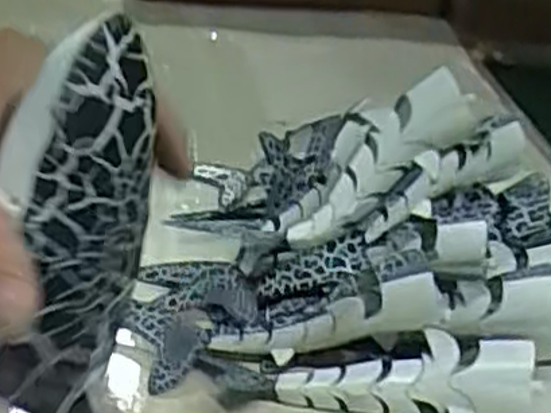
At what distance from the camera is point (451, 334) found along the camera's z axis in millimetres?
525

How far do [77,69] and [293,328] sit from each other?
0.287 m

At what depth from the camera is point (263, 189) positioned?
69.3 centimetres

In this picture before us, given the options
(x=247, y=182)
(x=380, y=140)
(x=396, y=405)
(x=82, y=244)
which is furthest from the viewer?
(x=247, y=182)

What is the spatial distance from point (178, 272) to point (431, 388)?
192 millimetres

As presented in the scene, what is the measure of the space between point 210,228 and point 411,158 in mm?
166

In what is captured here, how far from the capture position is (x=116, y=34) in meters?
0.285

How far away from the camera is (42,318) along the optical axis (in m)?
0.305

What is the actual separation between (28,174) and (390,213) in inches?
12.32

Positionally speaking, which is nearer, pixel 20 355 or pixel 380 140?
pixel 20 355

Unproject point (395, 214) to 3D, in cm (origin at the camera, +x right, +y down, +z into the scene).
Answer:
(7.5, 0.5, 57.1)

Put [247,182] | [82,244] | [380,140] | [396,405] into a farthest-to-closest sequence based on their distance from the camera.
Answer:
[247,182]
[380,140]
[396,405]
[82,244]

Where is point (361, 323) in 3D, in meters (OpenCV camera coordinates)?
(0.050, 0.069, 0.531)

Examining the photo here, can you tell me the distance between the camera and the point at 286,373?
52.4cm

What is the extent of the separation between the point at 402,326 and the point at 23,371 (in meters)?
0.263

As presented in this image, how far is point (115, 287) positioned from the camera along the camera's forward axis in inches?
12.54

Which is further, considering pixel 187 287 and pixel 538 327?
pixel 187 287

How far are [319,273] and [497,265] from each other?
11.0 centimetres

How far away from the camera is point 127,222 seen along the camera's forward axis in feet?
1.014

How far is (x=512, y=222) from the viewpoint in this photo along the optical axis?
60.2 centimetres

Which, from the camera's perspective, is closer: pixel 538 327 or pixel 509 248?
pixel 538 327

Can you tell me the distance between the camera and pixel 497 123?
1.995 ft

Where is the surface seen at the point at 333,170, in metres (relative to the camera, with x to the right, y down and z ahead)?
(0.039, -0.024, 0.610)
